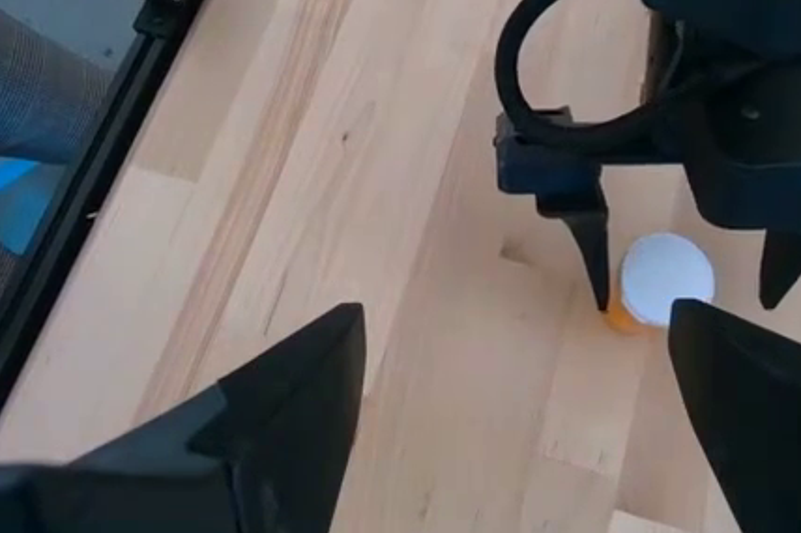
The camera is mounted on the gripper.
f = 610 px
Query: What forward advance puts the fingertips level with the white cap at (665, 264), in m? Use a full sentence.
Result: The approach-axis offset between the TCP and the white cap at (665, 264) is 0.171 m.
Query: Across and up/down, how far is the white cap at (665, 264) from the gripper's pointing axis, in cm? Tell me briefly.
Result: The gripper should go 8.4 cm right and 6.3 cm down.
